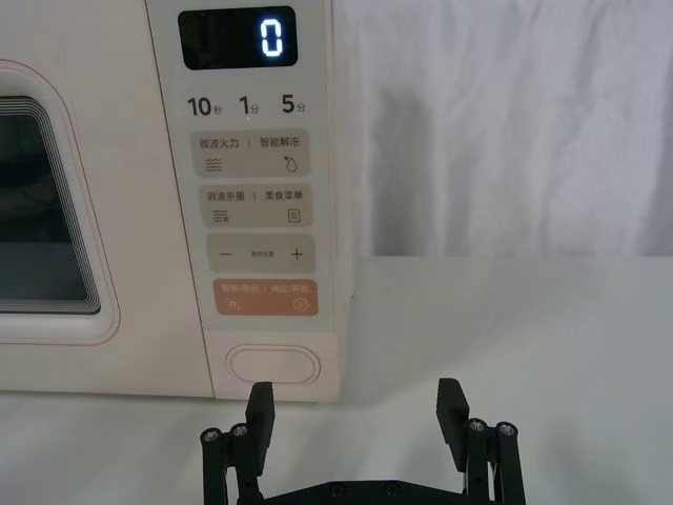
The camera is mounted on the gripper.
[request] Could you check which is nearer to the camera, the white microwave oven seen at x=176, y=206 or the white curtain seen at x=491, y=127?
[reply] the white microwave oven
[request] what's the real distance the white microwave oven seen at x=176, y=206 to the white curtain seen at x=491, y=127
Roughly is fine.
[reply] approx. 0.43m
